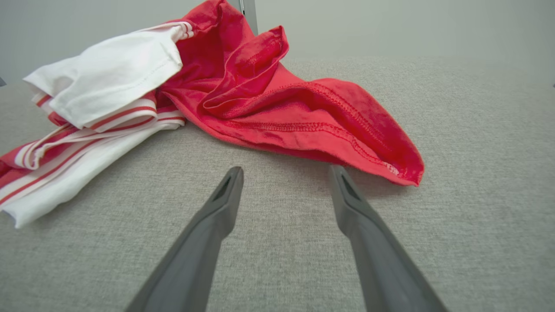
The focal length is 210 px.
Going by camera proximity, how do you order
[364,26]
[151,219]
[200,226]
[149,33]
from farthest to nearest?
[364,26]
[149,33]
[151,219]
[200,226]

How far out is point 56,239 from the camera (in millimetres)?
140

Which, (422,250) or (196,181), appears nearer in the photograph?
(422,250)

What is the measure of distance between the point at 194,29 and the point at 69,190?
18.1 centimetres

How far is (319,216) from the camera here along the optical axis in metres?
0.141

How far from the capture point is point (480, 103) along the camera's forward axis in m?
0.224

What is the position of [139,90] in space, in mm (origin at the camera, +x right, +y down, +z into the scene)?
(-109, -52, 167)

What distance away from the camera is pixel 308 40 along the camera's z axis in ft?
2.019

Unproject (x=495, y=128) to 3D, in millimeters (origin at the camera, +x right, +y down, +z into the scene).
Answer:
(206, -26, 193)

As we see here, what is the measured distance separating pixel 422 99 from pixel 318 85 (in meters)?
0.170

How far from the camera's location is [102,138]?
0.176 m

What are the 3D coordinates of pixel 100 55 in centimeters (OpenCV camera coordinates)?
(-14.2, -8.2, 16.7)

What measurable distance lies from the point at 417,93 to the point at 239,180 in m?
0.243

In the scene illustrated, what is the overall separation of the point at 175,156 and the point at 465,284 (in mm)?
216

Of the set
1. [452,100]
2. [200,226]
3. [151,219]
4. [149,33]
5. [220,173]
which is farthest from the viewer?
[452,100]

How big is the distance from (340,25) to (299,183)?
0.589 meters

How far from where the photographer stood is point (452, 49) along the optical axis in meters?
0.590

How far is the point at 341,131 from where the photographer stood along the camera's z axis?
121mm

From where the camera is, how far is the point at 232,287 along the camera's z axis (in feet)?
0.387

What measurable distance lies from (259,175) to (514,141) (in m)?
0.227

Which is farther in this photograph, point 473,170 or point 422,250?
point 473,170

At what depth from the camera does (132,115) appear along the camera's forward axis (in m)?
0.168
